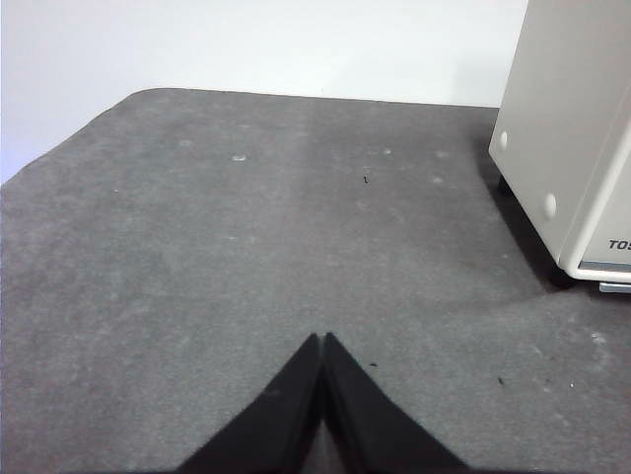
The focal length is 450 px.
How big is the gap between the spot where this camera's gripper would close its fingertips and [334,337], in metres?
0.158

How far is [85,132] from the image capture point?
1.775 feet

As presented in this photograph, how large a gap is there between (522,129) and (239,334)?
287mm

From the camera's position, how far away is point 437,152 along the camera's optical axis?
54.4 centimetres

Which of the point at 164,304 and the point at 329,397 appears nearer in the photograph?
the point at 329,397

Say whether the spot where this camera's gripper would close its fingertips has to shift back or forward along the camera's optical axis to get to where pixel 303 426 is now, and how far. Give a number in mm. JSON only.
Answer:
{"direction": "back", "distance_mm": 34}

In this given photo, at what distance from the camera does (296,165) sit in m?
0.496

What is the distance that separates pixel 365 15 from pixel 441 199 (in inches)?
13.76

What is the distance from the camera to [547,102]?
1.105ft

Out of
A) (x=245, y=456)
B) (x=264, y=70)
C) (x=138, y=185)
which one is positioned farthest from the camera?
(x=264, y=70)

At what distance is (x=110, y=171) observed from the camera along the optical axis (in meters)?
0.459

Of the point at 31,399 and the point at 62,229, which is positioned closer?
the point at 31,399

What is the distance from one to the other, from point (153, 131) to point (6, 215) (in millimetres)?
215

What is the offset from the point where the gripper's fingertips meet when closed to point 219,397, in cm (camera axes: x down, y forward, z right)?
(5.6, 11.9, -5.7)

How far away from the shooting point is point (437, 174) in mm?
492

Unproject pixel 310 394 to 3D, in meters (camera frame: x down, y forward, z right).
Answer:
(0.033, 0.095, -0.003)

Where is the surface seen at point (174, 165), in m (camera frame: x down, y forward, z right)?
(-0.077, 0.478, -0.159)

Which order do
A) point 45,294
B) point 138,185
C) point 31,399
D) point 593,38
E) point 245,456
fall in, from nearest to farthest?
point 245,456 → point 31,399 → point 593,38 → point 45,294 → point 138,185

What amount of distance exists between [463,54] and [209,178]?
1.444 ft

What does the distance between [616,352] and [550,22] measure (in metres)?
0.242

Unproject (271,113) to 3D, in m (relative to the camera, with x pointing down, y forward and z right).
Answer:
(-0.177, 0.636, -0.073)

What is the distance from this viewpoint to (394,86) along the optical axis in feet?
2.282

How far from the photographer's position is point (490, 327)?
0.297 m

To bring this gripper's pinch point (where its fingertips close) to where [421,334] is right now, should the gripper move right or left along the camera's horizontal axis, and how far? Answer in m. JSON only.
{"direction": "right", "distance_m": 0.062}

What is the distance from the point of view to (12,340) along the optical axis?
26.8 centimetres

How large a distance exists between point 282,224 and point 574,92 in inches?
9.36

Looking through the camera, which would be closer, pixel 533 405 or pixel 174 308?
pixel 533 405
